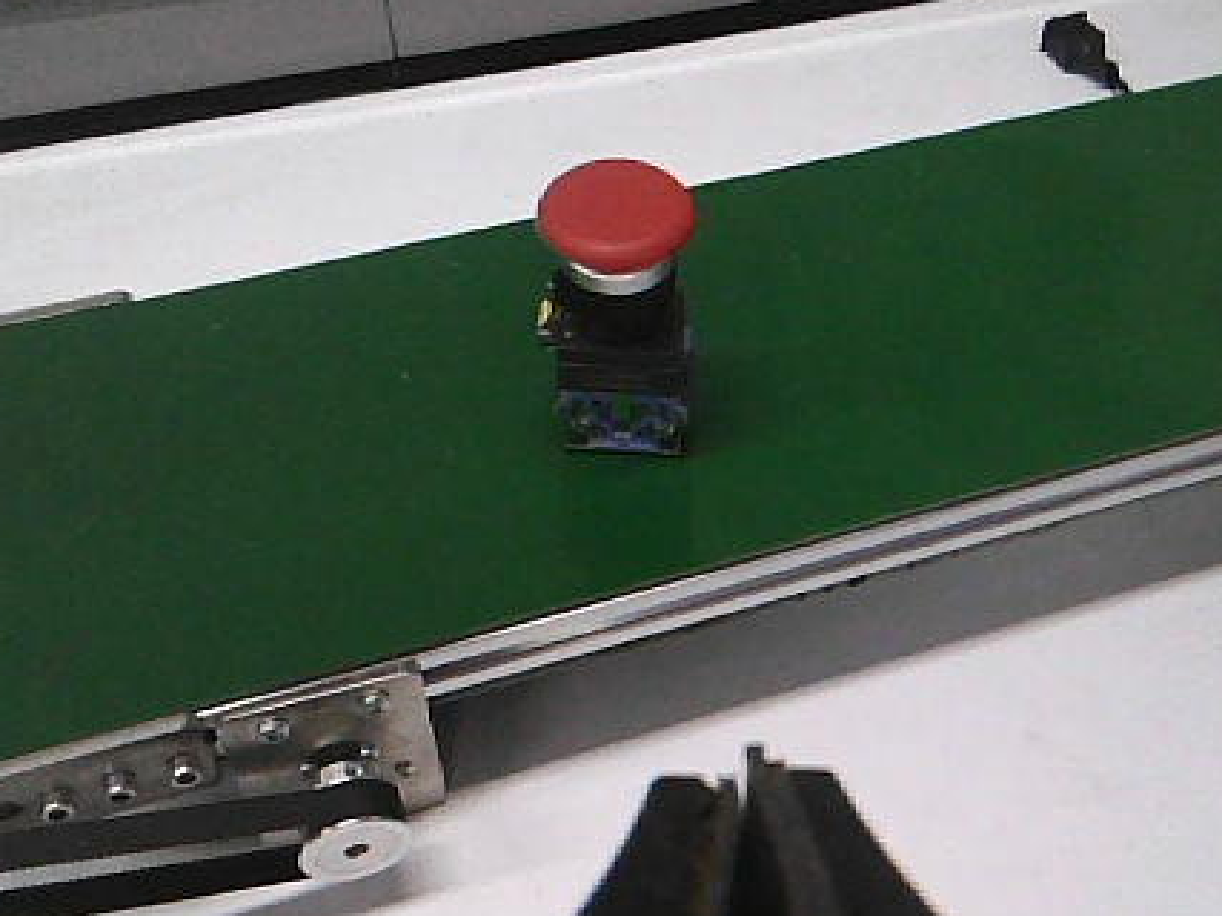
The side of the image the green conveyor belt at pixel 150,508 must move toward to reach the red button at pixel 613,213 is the right.
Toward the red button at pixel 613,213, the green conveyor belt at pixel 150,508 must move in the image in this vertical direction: up.
